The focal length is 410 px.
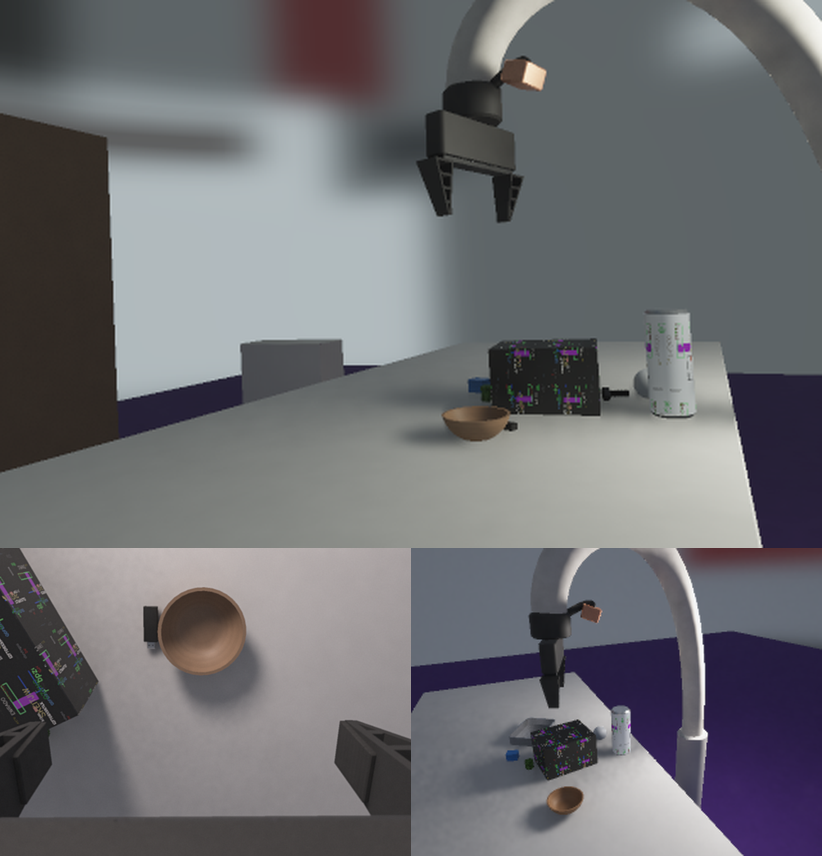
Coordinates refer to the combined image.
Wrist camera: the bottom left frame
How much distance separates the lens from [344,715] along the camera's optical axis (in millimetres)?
441

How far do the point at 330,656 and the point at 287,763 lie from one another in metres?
0.127

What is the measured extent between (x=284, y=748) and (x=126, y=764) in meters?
0.174

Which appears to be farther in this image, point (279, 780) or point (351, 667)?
point (279, 780)

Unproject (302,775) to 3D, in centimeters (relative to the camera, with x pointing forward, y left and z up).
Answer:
(46.5, -10.9, -8.3)

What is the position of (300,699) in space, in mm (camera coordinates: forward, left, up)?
(432, -99, 3)

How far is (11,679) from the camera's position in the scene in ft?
1.030

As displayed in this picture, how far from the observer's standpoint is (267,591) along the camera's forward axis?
1.279 feet

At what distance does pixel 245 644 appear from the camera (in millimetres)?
407

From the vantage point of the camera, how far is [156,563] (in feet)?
1.228

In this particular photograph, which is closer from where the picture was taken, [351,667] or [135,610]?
[135,610]

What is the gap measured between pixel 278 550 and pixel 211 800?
0.274 m

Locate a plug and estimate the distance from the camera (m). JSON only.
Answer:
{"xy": [150, 626], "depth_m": 0.386}

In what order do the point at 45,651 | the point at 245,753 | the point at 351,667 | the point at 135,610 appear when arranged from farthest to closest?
the point at 245,753, the point at 351,667, the point at 135,610, the point at 45,651

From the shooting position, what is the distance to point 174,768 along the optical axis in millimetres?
453

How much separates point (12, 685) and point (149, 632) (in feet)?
0.438

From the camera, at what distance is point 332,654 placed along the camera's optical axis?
0.416 m

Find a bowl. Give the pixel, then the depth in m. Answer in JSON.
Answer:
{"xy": [201, 631], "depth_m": 0.395}

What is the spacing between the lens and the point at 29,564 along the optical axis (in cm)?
36.6
